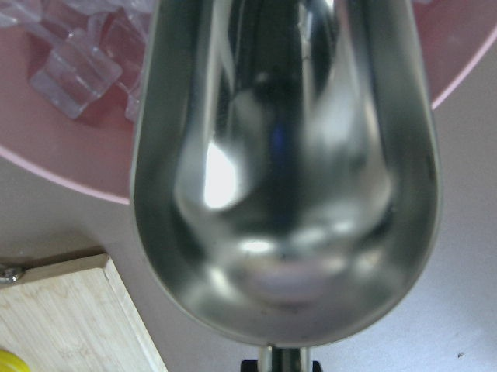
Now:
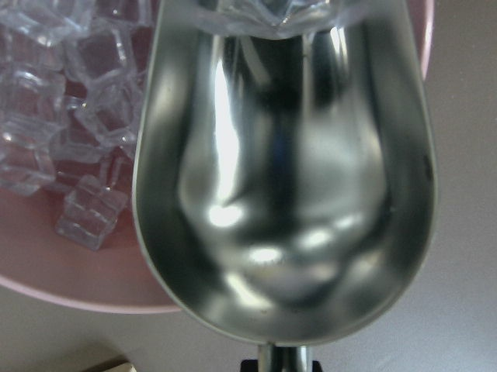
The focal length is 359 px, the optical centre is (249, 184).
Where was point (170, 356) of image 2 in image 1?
hidden
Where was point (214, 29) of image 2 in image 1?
out of view
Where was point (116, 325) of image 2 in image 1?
[97, 217]
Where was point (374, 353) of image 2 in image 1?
hidden
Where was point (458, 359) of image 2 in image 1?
[422, 303]
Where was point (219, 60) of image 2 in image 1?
out of view
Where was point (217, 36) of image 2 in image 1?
out of view
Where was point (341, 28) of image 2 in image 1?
out of view
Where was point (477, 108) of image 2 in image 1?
out of view
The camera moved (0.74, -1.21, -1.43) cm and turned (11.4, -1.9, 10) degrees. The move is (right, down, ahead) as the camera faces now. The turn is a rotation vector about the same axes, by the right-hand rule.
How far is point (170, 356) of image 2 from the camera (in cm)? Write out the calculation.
Match in image 1: hidden, so can't triangulate
Depth ≈ 25.8 cm
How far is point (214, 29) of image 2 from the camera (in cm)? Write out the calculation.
Match in image 1: out of view, so can't triangulate
Depth ≈ 13.3 cm
